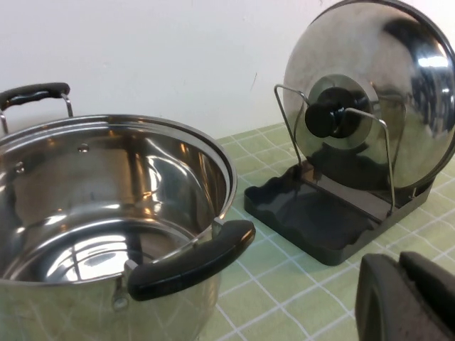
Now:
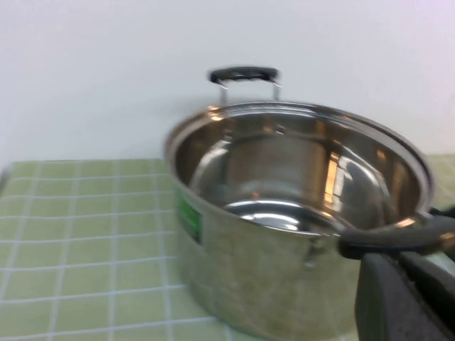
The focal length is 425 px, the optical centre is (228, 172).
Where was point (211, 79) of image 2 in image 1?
out of view
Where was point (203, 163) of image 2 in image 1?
out of view
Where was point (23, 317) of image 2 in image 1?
out of view
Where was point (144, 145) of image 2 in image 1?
out of view
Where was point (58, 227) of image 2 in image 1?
out of view
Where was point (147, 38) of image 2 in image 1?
out of view
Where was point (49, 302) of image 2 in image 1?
out of view
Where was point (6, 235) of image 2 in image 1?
out of view
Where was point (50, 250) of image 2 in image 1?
out of view
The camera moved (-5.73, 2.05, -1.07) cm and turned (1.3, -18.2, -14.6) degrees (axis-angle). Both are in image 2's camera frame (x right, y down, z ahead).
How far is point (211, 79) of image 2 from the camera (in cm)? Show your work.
Same point in image 1: out of view, so can't triangulate
Depth by eye ≈ 50.8 cm
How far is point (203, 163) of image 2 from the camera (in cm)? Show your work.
Same point in image 1: out of view, so can't triangulate
Depth by eye ≈ 46.3 cm
